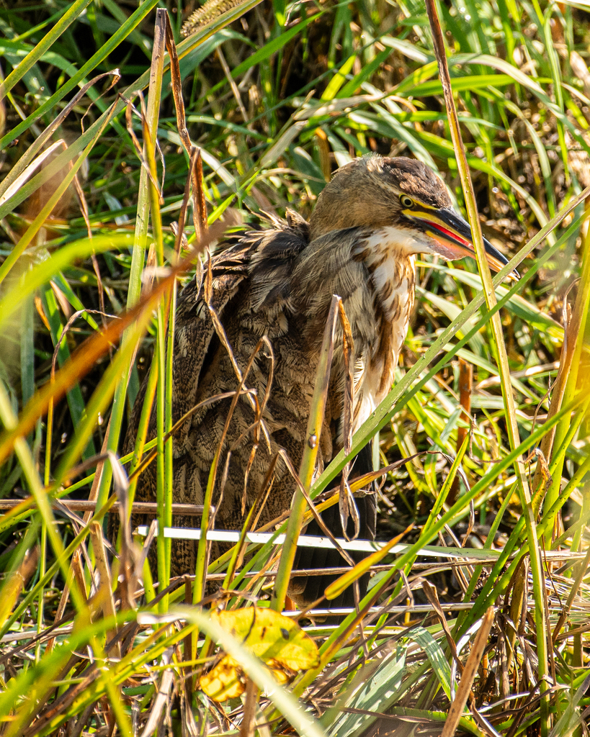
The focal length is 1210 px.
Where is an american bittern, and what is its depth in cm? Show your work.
Position in the image: (292, 322)
Opposite edges: (174, 573), (410, 160)
Apparent size = sqrt((410 - 174)^2 + (573 - 160)^2) = 476 px
Physical size: about 36.8 cm
Depth = focal length * physical size / apparent size = 1210 * 36.8 / 476 = 93.5 cm
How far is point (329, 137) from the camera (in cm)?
112.4
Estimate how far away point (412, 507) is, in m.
1.101
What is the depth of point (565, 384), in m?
0.710
